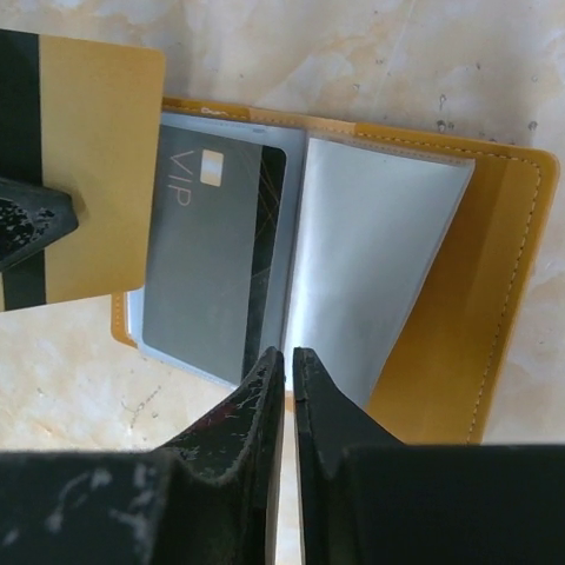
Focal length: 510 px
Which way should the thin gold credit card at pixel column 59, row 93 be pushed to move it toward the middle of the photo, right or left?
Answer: right
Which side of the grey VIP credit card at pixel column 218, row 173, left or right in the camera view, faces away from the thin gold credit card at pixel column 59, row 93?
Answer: right
